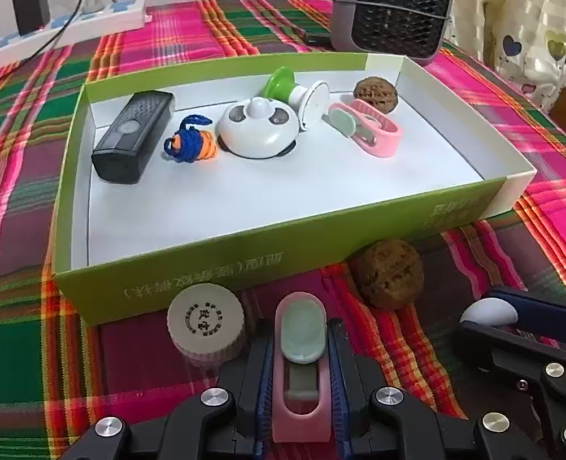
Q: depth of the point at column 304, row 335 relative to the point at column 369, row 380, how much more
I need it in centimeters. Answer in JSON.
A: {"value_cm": 2.2}
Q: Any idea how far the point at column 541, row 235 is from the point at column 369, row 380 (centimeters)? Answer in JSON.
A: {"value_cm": 17.8}
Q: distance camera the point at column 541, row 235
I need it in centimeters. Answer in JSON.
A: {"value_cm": 18.1}
